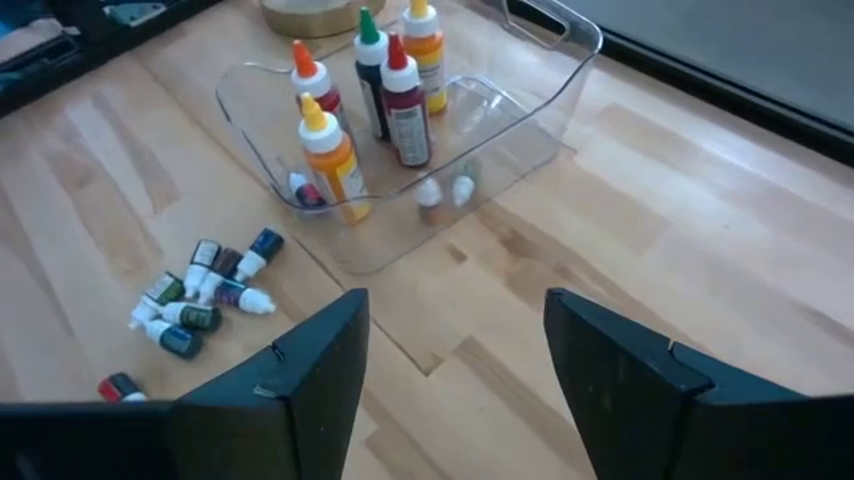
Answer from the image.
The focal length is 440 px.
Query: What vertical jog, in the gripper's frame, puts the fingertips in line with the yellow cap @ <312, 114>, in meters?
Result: Up: 0.033 m.
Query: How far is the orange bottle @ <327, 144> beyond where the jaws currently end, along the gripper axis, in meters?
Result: 0.205 m.
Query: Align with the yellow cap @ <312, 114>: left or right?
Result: Left.
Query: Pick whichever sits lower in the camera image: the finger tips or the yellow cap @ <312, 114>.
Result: The finger tips.
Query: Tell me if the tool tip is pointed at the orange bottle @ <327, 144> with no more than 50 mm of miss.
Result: No.
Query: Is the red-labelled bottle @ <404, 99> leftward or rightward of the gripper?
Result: Left.
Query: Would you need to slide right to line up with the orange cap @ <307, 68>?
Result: No.
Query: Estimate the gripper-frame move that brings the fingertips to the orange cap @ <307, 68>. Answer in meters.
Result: Left: 0.097 m, up: 0.061 m, forward: 0.241 m.
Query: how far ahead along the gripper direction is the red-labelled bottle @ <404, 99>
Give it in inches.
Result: 9.8 in.
